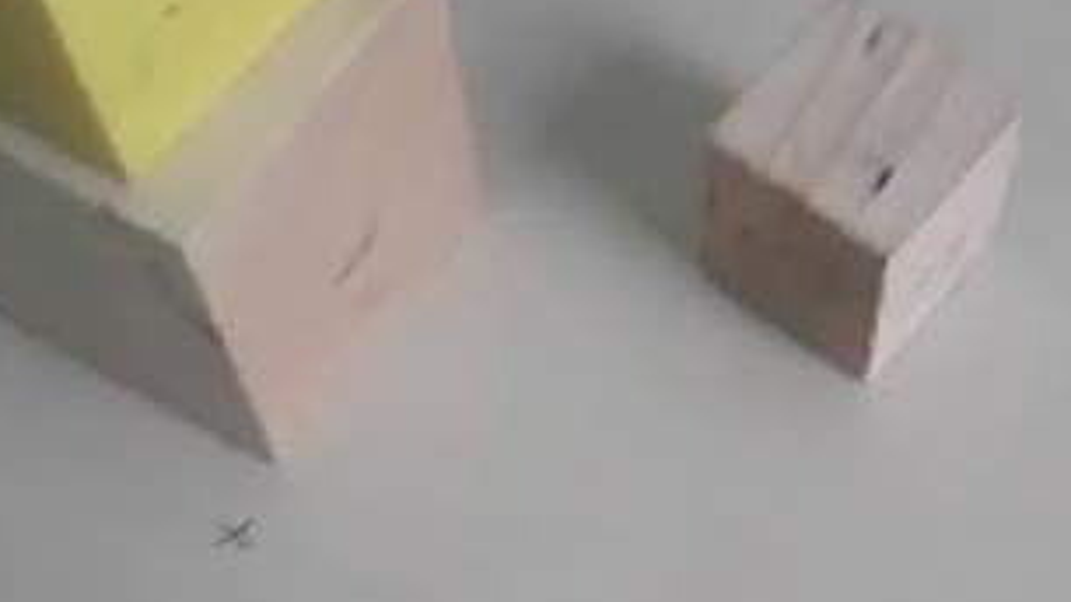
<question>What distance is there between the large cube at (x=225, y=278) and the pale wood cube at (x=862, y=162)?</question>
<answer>about 12.7 centimeters</answer>
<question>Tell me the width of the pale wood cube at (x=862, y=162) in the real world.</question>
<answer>about 6.5 centimeters</answer>
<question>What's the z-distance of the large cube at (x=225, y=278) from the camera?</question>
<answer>about 31.9 centimeters</answer>
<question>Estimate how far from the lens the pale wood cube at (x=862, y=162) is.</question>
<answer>about 35.4 centimeters</answer>
